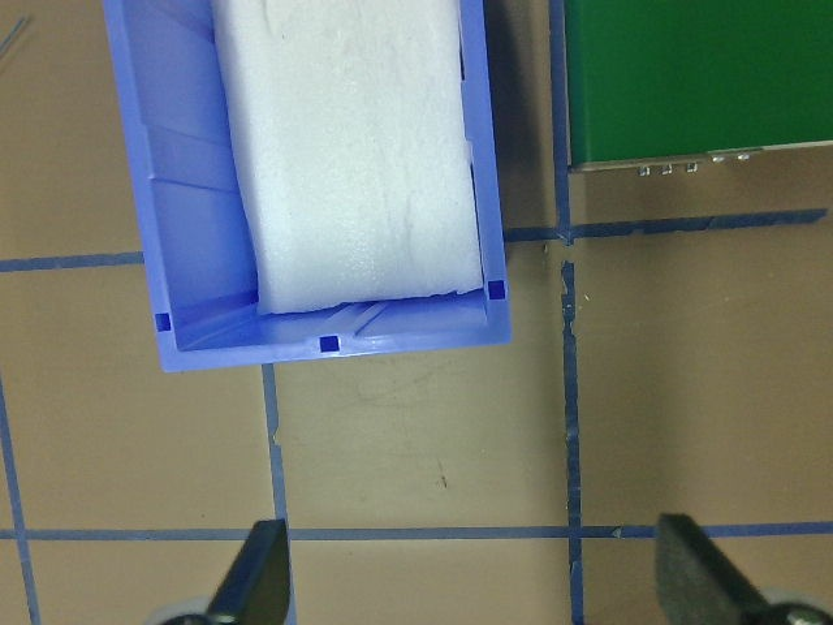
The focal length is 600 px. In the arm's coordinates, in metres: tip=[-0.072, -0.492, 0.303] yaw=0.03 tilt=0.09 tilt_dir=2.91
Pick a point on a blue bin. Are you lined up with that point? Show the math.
Blue bin: pixel (191, 220)
Where the gripper would land: (472, 352)
Gap right in the image: about -0.170 m
Gap up in the image: about 0.098 m
Image right, in the arm's axes = (cos(yaw), sin(yaw)) = (cos(0.03), sin(0.03)) = (1.000, 0.030)
Image up, in the arm's axes = (-sin(yaw), cos(yaw)) = (-0.030, 1.000)
Move = gap right * image right + gap up * image up = -0.170 * (1.000, 0.030) + 0.098 * (-0.030, 1.000) = (-0.173, 0.093) m
New position = tip + move = (-0.072, -0.492) + (-0.173, 0.093) = (-0.245, -0.399) m
Length of the move = sqrt((-0.173)^2 + 0.093^2) = 0.196 m
Lined up (within 0.02 m)? 0.196 >= 0.02, so no
